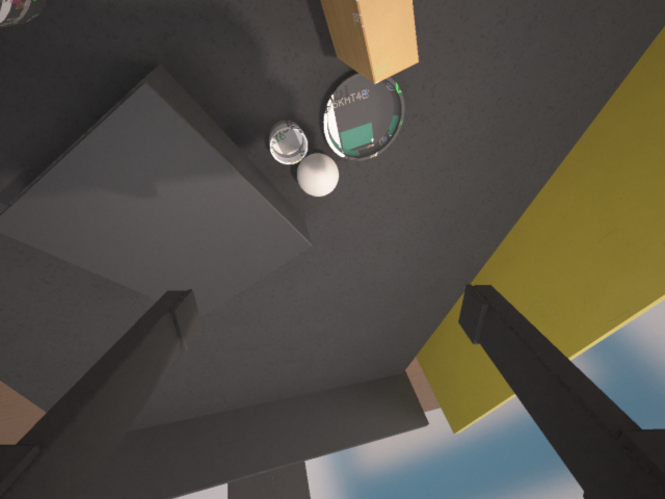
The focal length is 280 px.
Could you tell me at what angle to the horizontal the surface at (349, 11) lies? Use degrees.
Roughly 90°.
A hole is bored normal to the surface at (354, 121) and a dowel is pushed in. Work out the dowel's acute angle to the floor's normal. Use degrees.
Roughly 0°.
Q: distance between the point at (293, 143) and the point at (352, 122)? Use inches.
Roughly 2.3 in.
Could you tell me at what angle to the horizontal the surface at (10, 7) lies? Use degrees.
Roughly 90°.
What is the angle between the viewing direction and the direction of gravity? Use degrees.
Roughly 46°.
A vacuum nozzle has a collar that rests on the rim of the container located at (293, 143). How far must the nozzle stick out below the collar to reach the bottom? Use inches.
Roughly 0.6 in.
